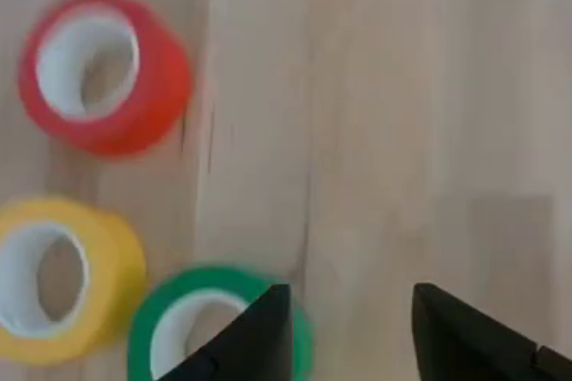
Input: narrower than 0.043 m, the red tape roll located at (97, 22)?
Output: no
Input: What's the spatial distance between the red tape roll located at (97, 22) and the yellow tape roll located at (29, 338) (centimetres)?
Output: 12.2 cm
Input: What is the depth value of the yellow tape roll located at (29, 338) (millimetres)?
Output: The yellow tape roll located at (29, 338) sits about 176 mm away.
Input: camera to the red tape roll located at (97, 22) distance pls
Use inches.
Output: The red tape roll located at (97, 22) sits about 7.6 in away.
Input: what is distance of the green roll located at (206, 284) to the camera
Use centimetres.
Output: That's 17.9 cm.
